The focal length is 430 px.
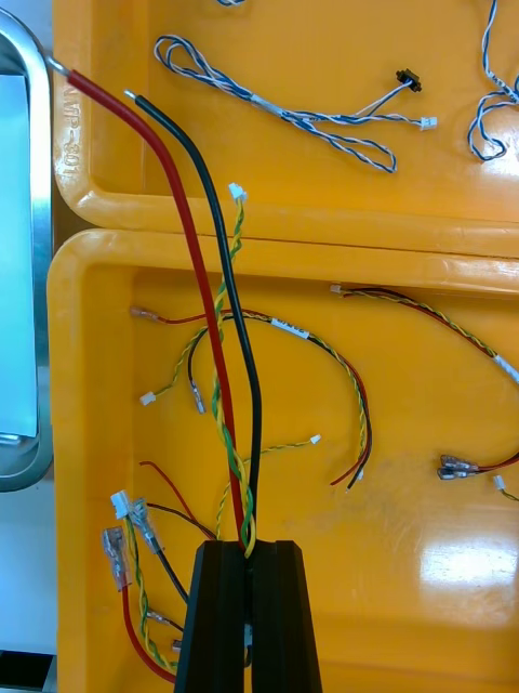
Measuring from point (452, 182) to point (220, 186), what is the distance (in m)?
0.130

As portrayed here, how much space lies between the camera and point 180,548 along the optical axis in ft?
0.942

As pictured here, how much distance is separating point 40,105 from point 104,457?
182 mm

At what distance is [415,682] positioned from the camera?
296mm

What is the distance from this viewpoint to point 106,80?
0.183m

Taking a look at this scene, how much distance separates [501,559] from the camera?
280mm

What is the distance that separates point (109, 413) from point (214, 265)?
0.105m

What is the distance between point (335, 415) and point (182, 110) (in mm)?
197

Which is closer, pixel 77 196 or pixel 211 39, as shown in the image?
pixel 77 196

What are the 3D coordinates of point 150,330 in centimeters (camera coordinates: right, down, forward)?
(-6.0, -0.9, 25.9)

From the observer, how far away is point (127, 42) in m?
0.207

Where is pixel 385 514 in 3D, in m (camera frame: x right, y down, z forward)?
(0.088, 0.110, 0.276)

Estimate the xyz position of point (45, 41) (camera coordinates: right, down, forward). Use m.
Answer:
(-0.112, -0.167, 0.232)

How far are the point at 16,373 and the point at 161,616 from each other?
7.68 inches

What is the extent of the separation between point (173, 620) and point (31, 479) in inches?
5.73

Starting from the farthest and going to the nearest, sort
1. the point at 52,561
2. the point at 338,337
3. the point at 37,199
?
the point at 52,561, the point at 338,337, the point at 37,199

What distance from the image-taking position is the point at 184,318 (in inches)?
9.96

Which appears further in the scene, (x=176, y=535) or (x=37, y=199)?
(x=176, y=535)

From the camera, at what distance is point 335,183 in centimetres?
23.9

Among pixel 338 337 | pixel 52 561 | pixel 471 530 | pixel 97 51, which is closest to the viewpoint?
pixel 97 51

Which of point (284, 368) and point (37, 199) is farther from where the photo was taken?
point (284, 368)

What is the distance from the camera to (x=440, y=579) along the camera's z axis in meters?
0.285

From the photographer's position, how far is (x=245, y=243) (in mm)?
185
